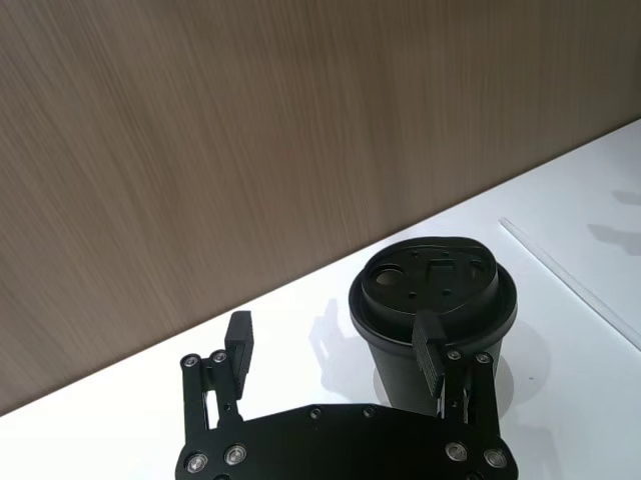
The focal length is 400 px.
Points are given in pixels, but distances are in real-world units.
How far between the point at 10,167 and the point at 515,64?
0.491 meters

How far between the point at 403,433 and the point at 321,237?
0.997ft

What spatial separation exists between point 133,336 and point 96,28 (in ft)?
0.828

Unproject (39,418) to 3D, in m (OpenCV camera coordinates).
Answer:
(-0.233, 0.152, 0.323)

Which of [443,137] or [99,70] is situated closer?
[99,70]

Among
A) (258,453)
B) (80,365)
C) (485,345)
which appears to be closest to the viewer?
(258,453)

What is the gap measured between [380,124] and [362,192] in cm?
7.1

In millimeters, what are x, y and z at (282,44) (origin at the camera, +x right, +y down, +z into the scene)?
(-33, -160, 332)

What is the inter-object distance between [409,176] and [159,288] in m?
0.278

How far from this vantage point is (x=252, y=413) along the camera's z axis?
292mm

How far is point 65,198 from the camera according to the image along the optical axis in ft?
0.983

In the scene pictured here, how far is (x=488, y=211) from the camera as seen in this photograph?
0.476 meters

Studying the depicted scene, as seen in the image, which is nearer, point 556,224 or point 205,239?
point 205,239

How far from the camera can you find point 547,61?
1.511ft

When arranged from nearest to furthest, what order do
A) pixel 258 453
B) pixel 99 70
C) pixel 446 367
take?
pixel 258 453, pixel 446 367, pixel 99 70

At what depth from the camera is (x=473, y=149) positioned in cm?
46.1

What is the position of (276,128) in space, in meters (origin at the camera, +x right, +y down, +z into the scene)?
(-0.040, -0.094, 0.352)

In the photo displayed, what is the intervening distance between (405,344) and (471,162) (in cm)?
33.9

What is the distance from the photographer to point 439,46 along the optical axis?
0.392 meters

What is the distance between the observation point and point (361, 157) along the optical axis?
0.399 m

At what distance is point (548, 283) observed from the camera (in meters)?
0.371

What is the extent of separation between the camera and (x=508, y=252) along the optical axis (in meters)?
0.417

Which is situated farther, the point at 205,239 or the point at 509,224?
the point at 509,224
